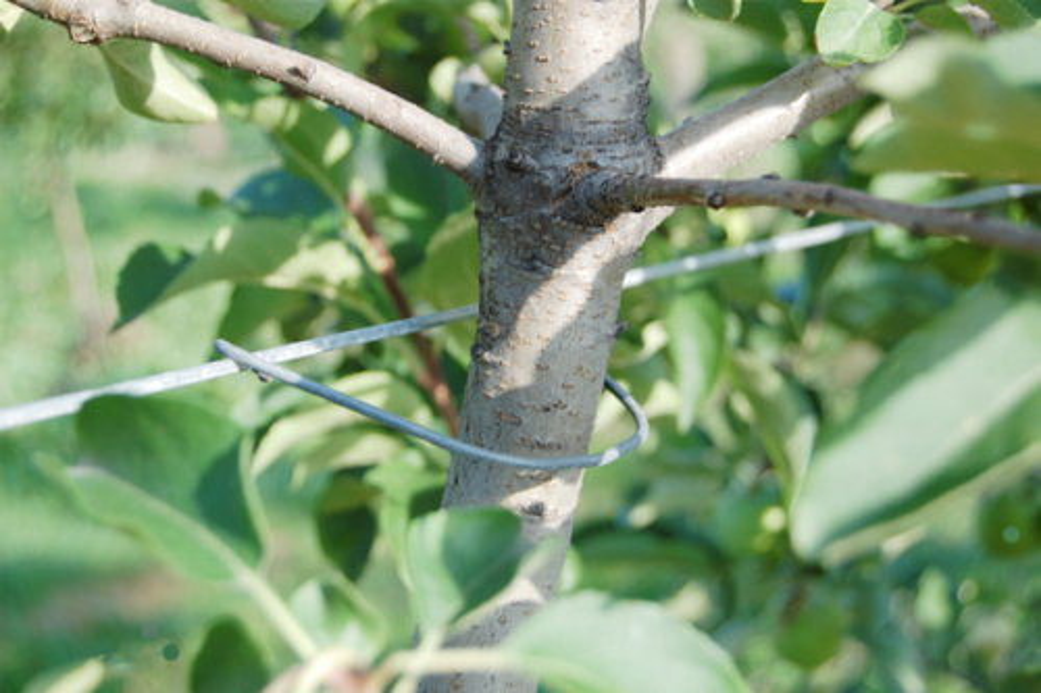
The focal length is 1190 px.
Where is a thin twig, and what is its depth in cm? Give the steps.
Pixel: (404, 313)
Opposite edges: (352, 194), (456, 431)
Apparent size = sqrt((456 - 352)^2 + (431 - 194)^2) = 259 px
Physical size ≈ 8.5 cm
Distance from the camera = focal length * physical size / apparent size = 1190 * 8.5 / 259 = 39.1 cm
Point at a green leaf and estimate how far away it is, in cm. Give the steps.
Pixel: (238, 265)
Opposite edges: (119, 279), (350, 252)
Apparent size = sqrt((350 - 119)^2 + (279 - 252)^2) = 233 px
Physical size ≈ 6.9 cm
Distance from the camera = focal length * physical size / apparent size = 1190 * 6.9 / 233 = 35.2 cm
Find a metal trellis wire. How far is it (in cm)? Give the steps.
Pixel: (436, 435)
Opposite edges: (215, 344), (636, 448)
Apparent size = sqrt((636 - 215)^2 + (448 - 344)^2) = 434 px
Physical size ≈ 9.2 cm
Distance from the camera = focal length * physical size / apparent size = 1190 * 9.2 / 434 = 25.2 cm
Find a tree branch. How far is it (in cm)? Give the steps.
Pixel: (771, 111)
Opposite edges: (663, 169), (983, 15)
Apparent size = sqrt((983 - 663)^2 + (169 - 15)^2) = 355 px
Physical size ≈ 8.1 cm
Distance from the camera = focal length * physical size / apparent size = 1190 * 8.1 / 355 = 27.2 cm
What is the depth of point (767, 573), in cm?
49.5
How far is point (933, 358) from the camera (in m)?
0.186
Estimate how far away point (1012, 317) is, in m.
0.185
